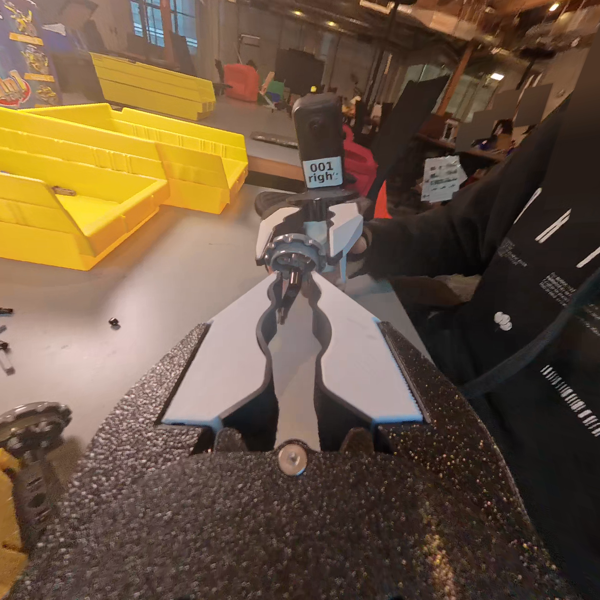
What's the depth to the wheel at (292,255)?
Depth: 0.152 m.
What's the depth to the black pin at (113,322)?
Depth: 0.236 m.
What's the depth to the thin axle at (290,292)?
Depth: 0.149 m.
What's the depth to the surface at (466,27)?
Depth: 4.649 m.
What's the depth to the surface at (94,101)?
Depth: 0.720 m.
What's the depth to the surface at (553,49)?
Depth: 4.290 m.
